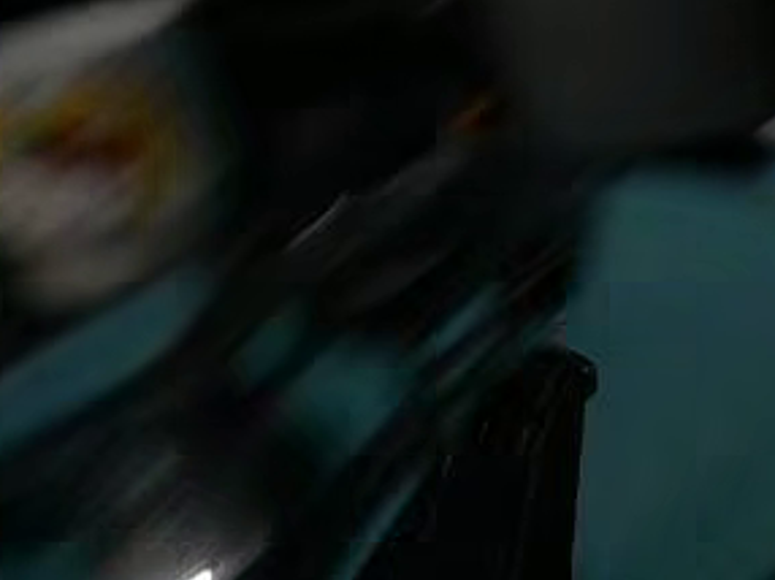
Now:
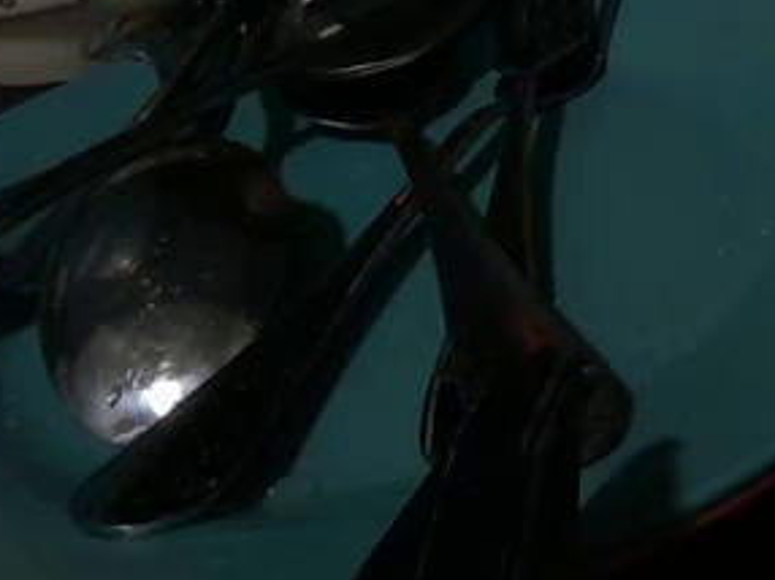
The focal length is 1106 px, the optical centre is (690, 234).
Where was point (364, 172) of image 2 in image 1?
[368, 388]
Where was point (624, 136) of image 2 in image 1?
[598, 349]
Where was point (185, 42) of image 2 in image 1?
[212, 270]
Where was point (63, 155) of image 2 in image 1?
[110, 378]
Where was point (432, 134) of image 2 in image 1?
[429, 350]
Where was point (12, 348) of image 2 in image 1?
[57, 564]
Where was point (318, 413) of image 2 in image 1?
out of view
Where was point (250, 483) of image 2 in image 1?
out of view
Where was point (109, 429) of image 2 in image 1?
out of view
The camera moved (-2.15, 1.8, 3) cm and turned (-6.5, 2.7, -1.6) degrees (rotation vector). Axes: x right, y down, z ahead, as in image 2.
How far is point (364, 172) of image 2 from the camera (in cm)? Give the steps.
Match in image 1: (368, 388)
Lens distortion: small
With the camera's turn undone = (368, 388) rotated by (6.5, -2.7, 1.6) degrees = (311, 253)
Disparity in y = 253 - 172 = 81 px
Pixels from centre = 253 - 234 = 19 px
Depth = (focal length * move down - pixels from centre * move ahead) / disparity = (1106 * 1.8 - 19 * 3) / 81 = (1990.8 - 57) / 81 = 1933.8 / 81 = 23.9 cm
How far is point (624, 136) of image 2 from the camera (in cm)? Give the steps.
Match in image 1: (598, 349)
Lens distortion: small
With the camera's turn undone = (598, 349) rotated by (6.5, -2.7, 1.6) degrees = (544, 220)
Disparity in y = 220 - 136 = 84 px
Pixels from centre = 220 - 234 = -14 px
Depth = (focal length * move down - pixels from centre * move ahead) / disparity = (1106 * 1.8 - (-14) * 3) / 84 = (1990.8 - (-42)) / 84 = 2032.8 / 84 = 24.2 cm
